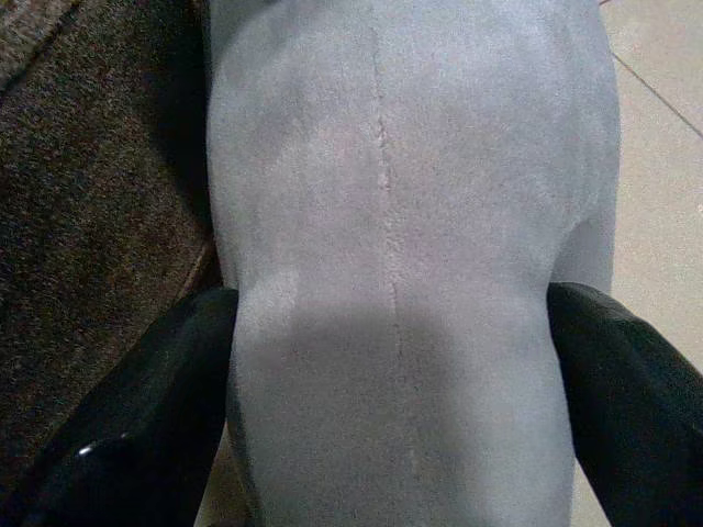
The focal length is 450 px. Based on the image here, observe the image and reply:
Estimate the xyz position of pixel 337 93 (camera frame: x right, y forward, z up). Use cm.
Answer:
(-0.3, 7.5, 2.8)

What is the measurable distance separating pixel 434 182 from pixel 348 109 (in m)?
0.019

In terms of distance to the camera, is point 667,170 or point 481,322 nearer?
point 481,322

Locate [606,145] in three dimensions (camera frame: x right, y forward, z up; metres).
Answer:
(0.053, 0.095, 0.025)

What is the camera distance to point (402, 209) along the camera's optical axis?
7.1 cm

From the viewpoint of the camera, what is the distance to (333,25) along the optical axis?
7.7 centimetres

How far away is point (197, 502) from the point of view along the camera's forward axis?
73mm

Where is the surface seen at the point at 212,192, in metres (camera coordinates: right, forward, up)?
(-0.032, 0.102, 0.016)

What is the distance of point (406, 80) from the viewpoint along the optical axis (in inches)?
2.93

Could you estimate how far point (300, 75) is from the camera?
7.7 cm

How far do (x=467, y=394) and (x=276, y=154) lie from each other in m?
0.052

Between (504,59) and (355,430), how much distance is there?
68mm

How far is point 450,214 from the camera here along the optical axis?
0.073 m

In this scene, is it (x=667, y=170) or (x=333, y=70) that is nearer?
(x=333, y=70)

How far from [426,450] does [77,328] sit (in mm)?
92

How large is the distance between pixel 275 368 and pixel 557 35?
0.259ft

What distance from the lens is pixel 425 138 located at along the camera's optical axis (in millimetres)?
73

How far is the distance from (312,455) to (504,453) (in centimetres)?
2.9

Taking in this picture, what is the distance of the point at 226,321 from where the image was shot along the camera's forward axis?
0.084 metres

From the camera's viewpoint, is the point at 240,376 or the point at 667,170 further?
the point at 667,170

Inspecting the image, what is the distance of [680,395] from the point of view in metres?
0.062
